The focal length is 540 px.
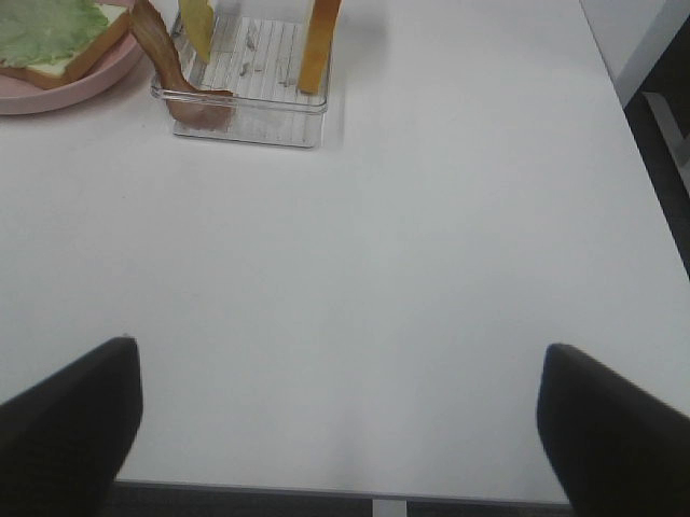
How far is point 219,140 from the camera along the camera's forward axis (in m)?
0.44

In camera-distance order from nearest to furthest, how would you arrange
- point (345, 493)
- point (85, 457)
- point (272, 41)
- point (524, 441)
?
point (85, 457)
point (345, 493)
point (524, 441)
point (272, 41)

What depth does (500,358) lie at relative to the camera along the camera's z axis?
0.36 m

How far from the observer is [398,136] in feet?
1.53

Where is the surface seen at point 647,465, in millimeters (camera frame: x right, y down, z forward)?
(47, 36, 85)

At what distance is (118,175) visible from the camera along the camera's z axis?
0.41 meters

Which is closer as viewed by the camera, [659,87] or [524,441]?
[524,441]

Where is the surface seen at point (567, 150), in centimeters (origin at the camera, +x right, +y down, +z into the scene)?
(19.5, -7.8, 47.6)

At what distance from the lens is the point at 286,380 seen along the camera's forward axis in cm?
33.6

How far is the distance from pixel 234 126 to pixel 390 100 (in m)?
0.15

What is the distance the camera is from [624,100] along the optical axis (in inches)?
21.88

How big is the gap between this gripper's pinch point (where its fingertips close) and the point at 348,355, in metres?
0.23

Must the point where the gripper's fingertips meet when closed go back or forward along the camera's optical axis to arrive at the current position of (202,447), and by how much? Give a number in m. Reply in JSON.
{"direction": "forward", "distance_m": 0.190}

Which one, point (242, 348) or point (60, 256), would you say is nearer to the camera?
point (242, 348)

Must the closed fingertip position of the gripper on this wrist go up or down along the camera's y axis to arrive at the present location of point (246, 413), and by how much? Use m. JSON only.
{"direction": "down", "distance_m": 0.073}

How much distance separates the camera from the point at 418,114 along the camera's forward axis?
483mm

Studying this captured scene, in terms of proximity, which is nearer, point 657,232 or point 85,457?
point 85,457

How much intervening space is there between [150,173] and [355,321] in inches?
7.74

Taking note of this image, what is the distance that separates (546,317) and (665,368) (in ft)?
0.27

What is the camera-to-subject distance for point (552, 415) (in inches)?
4.55

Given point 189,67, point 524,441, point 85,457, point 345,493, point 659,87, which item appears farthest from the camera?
point 659,87

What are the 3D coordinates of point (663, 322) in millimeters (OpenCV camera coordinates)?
(226, 60, 386)

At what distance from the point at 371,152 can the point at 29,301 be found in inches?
10.68

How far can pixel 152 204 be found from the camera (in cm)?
40.1

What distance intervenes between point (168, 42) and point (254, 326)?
231 millimetres

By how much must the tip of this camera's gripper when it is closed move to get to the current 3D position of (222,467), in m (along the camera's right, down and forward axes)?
(-0.069, 0.098, 0.185)

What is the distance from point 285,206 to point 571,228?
0.740 feet
